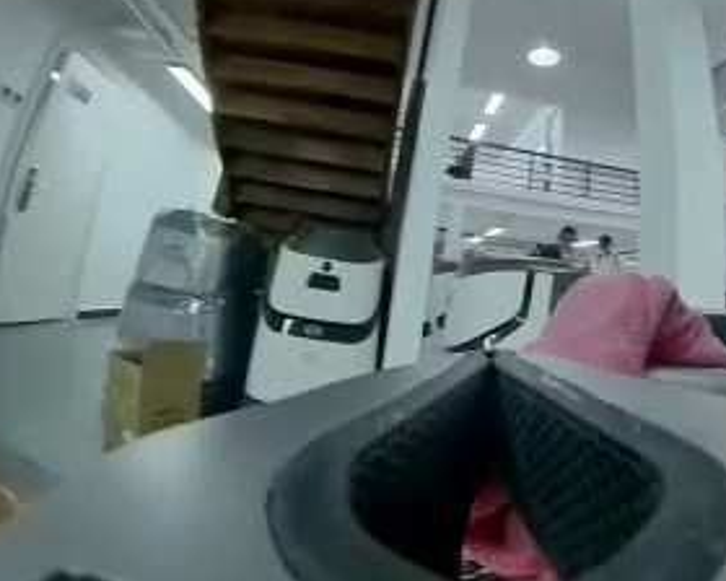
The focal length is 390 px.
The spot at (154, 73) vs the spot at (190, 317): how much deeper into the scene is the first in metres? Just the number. 1.24
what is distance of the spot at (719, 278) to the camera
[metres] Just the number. 0.98
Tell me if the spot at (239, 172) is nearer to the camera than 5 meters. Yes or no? Yes.
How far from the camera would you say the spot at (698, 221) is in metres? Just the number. 0.97
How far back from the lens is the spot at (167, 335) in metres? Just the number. 2.12
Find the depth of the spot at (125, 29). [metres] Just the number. 2.63
